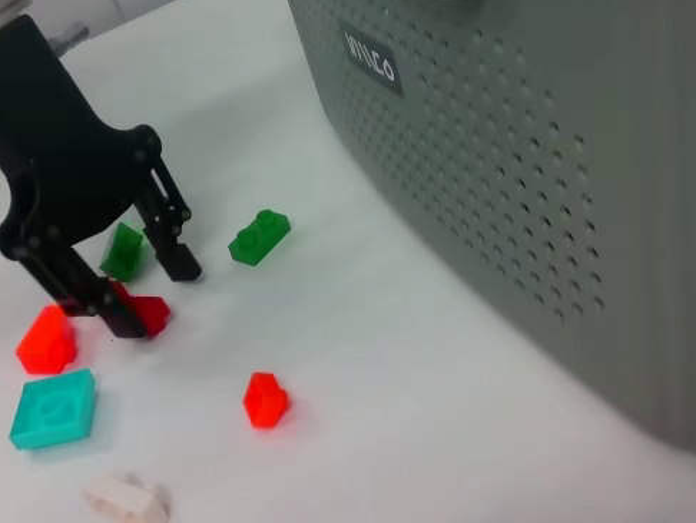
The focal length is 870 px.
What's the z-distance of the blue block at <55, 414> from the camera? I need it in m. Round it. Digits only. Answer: 0.38
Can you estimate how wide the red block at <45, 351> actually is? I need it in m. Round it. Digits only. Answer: 0.03
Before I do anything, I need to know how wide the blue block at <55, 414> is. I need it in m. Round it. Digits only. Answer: 0.03
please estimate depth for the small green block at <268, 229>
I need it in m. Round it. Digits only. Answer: 0.44
